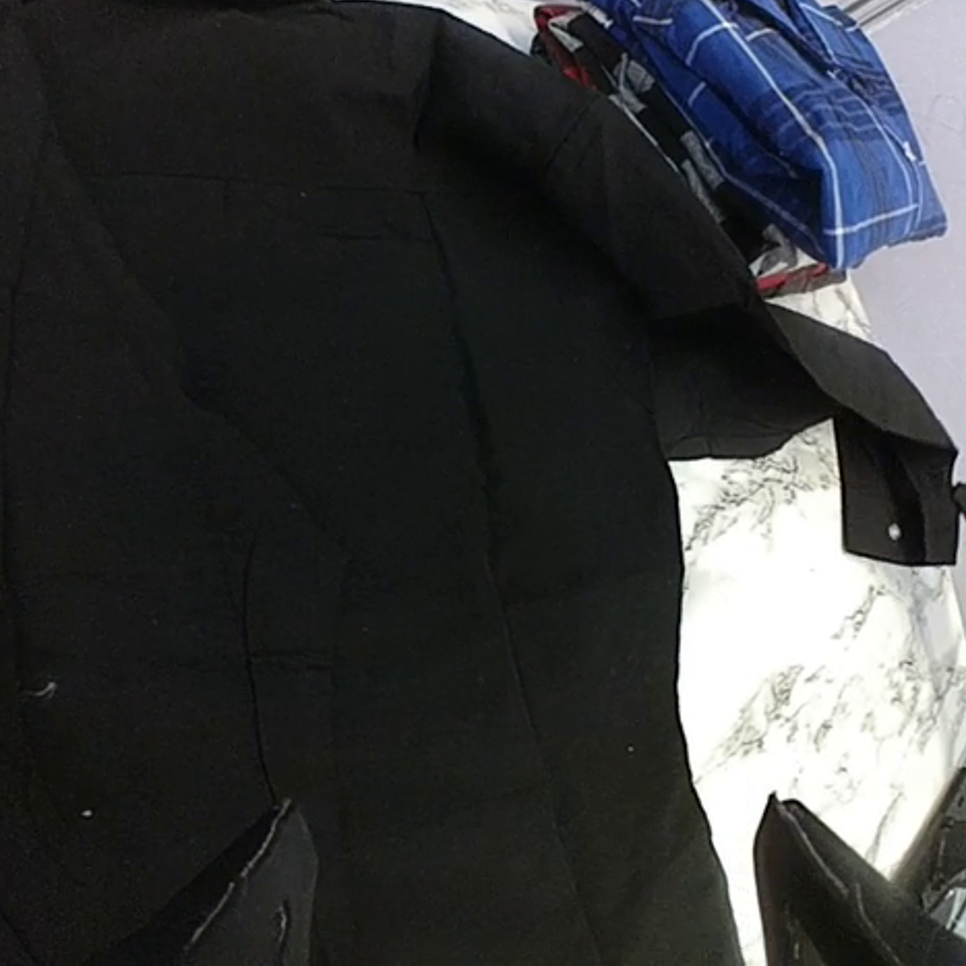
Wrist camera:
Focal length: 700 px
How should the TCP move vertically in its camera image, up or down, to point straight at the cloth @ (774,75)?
Up
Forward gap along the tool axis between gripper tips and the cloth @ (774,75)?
About 283 mm
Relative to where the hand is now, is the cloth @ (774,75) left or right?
Right
